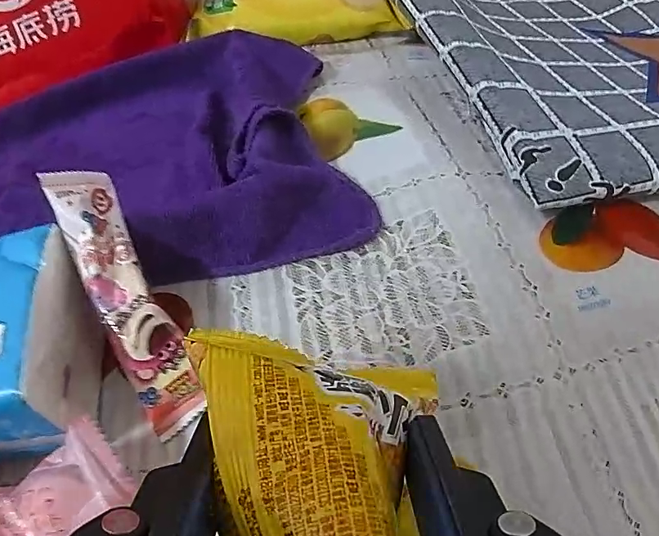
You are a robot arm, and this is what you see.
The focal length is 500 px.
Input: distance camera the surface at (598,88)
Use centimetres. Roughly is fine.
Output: 27 cm
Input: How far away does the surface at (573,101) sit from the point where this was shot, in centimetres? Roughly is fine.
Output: 26 cm
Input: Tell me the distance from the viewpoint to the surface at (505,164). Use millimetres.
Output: 255 mm
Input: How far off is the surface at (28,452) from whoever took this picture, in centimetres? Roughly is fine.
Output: 17 cm
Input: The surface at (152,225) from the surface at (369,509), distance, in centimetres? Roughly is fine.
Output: 17 cm
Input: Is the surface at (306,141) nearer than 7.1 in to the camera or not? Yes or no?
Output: No
